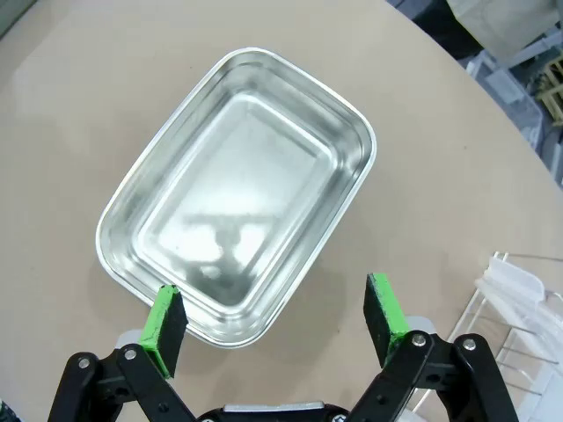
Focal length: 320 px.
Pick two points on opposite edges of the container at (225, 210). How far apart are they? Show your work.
Real span ≈ 13.5 cm
Edge pixels: (153, 139), (320, 251)
Span in pixels = sqrt((320 - 153)^2 + (251 - 139)^2) = 201 px
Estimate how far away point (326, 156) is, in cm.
26.7
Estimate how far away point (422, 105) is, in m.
0.29
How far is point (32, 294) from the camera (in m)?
0.21
